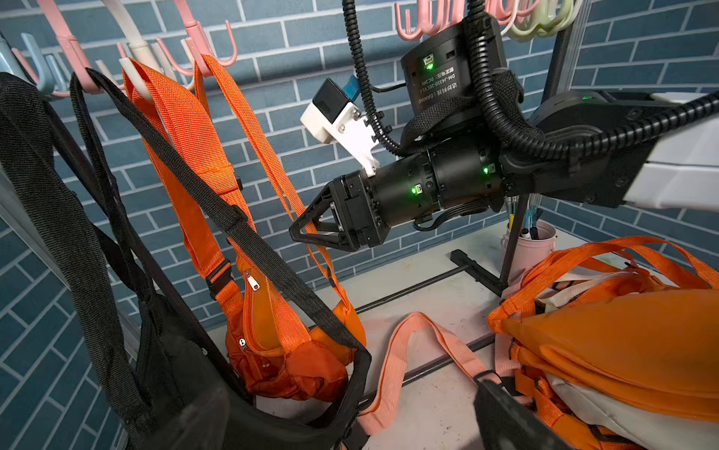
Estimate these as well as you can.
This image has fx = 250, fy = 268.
- lateral and vertical fingertip move to the pink hook at column 196, row 46: Left: 0.142 m and up: 0.133 m
- sideways alignment to the white hook at column 134, row 73: Left: 0.184 m
- Up/down (gripper camera) from the gripper axis to the white hook at column 134, row 73: Up
